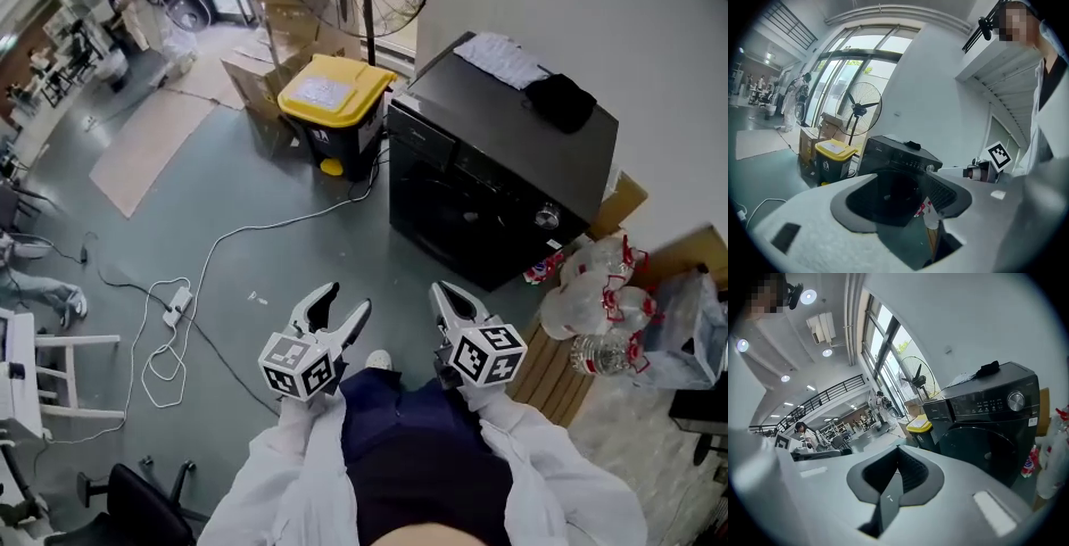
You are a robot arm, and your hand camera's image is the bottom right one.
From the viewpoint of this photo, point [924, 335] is 92.3 cm away.
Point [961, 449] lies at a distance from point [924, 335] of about 141.7 cm.
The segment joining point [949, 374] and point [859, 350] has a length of 492.1 cm.
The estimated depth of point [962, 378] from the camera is 52.4 cm.
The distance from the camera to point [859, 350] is 377.8 cm.
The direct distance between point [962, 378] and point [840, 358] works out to 656.8 cm.
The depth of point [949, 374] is 96.5 cm.
